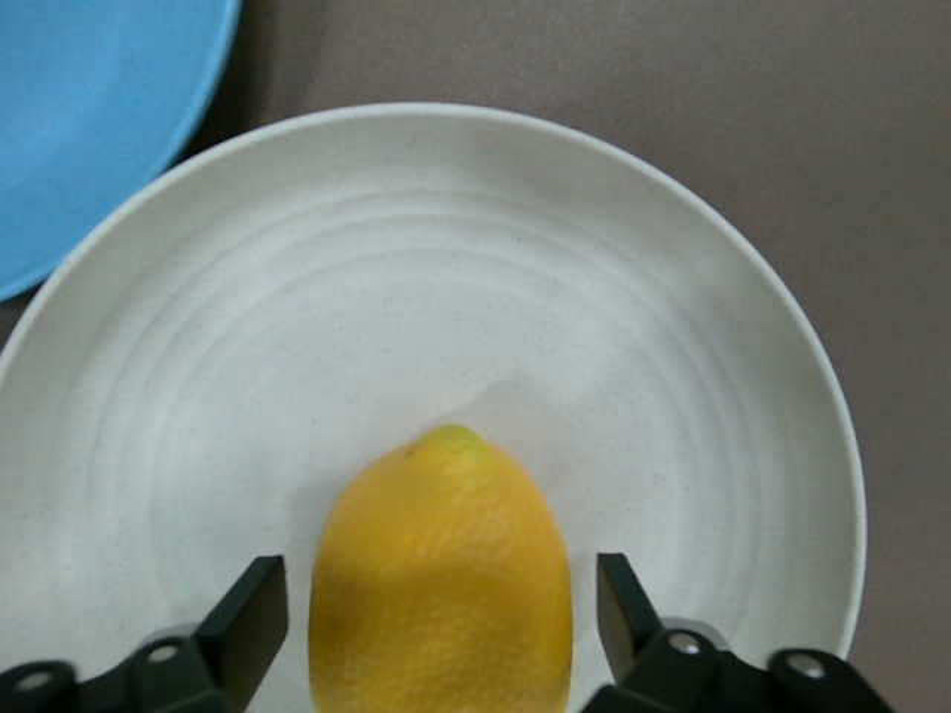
Question: Would the centre of the photo get closer to the blue plate at pixel (107,82) if the blue plate at pixel (107,82) were nudged slightly leftward?
Answer: no

Question: After exchanging the two side halves of this picture, would the right half contain the part of the blue plate at pixel (107,82)?
Answer: yes

